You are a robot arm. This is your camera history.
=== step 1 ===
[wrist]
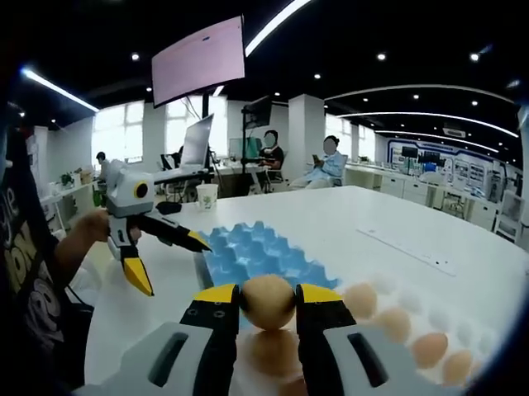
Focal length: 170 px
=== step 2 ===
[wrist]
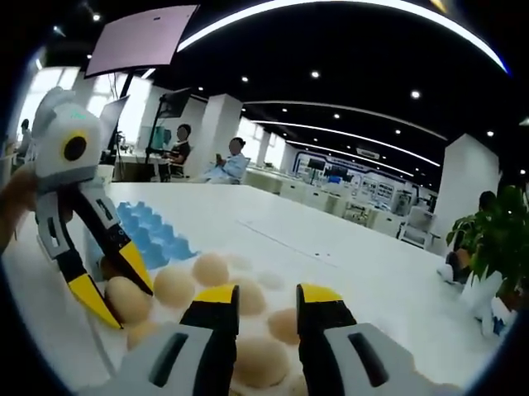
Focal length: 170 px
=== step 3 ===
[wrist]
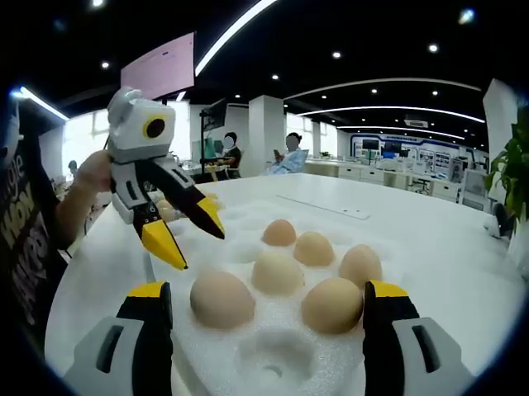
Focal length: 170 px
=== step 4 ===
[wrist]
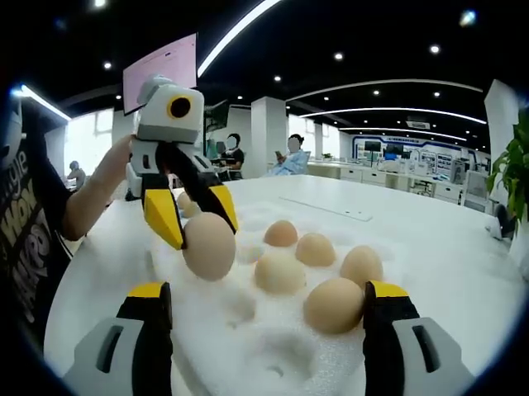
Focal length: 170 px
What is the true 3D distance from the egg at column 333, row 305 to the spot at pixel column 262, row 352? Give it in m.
0.05 meters
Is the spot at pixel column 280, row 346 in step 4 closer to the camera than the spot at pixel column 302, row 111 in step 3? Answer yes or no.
yes
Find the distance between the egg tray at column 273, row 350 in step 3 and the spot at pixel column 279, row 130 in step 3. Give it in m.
4.74 meters
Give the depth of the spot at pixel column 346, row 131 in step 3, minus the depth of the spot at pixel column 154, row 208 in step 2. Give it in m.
5.68 meters
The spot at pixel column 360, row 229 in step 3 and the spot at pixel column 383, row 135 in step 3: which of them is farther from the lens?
the spot at pixel column 383, row 135 in step 3
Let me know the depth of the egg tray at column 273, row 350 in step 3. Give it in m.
0.07 meters
